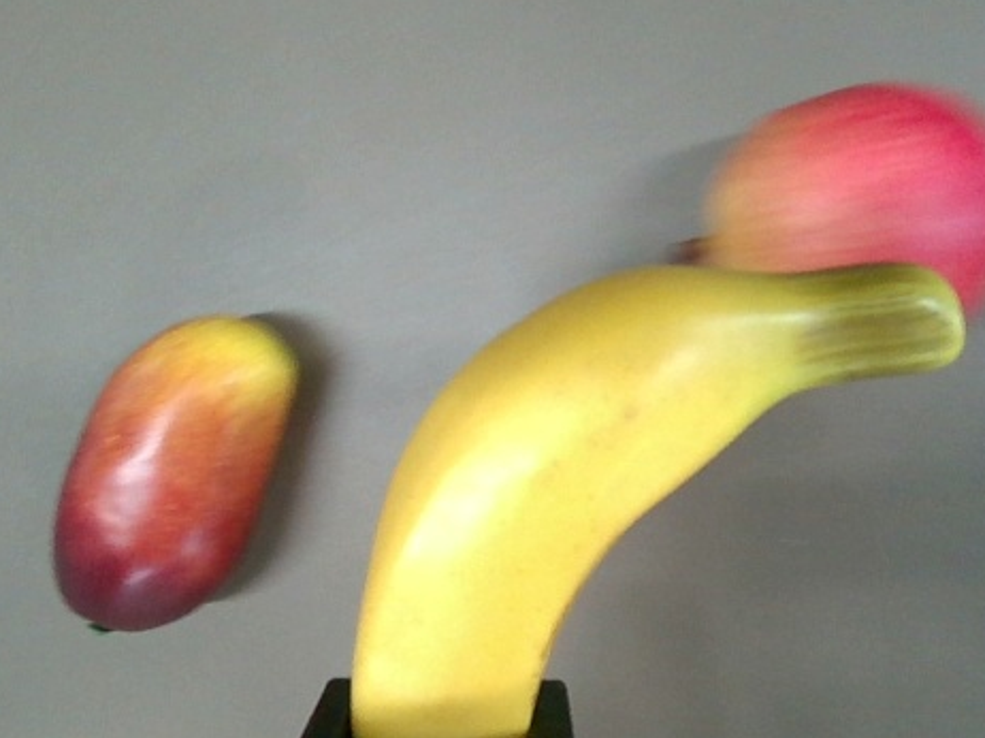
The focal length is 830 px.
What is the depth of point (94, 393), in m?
0.32
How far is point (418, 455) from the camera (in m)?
0.14
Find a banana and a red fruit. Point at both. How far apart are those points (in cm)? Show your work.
Banana: at (623, 384), depth ≈ 12.7 cm
Red fruit: at (173, 459), depth ≈ 26.5 cm
Offset in the image plane ≈ 12.4 cm
Depth offset = 26.5 − 12.7 = 13.8 cm
Distance = √(offset in the image plane² + depth offset²) = √(12.4² + 13.8²) = 18.6 cm
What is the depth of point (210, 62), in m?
0.30
